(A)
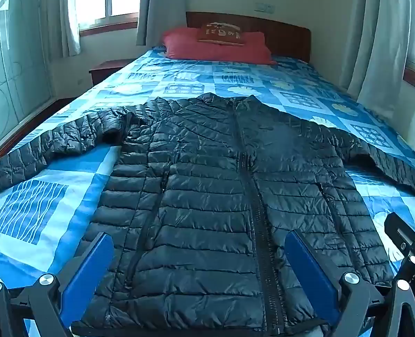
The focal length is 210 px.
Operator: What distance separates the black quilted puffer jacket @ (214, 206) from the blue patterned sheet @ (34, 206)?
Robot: Approximately 33.5 cm
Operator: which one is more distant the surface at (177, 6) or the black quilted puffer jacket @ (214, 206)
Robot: The surface at (177, 6)
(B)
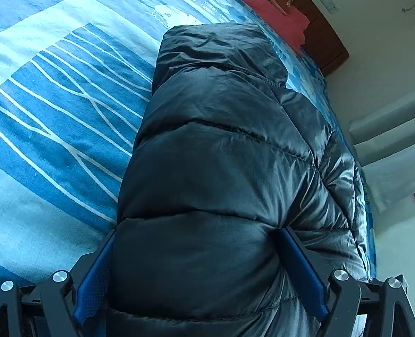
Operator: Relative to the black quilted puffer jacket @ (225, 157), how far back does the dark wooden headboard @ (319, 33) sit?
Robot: Approximately 110.5 cm
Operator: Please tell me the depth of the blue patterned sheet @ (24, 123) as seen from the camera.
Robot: Approximately 7.9 cm
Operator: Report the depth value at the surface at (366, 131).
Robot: Approximately 83.7 cm
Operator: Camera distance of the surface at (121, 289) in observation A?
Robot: Approximately 19.8 cm
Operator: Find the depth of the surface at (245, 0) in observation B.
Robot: Approximately 83.1 cm
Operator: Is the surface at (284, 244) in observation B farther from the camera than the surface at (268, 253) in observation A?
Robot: No
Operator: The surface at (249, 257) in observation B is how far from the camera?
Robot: Approximately 8.9 cm
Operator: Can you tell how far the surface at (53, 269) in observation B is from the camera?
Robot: Approximately 7.0 cm
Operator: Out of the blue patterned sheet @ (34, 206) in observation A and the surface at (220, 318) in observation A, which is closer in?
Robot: The surface at (220, 318) in observation A
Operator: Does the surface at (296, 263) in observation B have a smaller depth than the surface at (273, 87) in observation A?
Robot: Yes
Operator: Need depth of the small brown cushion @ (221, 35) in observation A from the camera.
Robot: Approximately 137.0 cm
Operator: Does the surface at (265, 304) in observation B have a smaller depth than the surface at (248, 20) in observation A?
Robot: Yes
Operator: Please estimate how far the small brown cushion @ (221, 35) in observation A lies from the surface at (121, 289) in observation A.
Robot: Approximately 165.4 cm
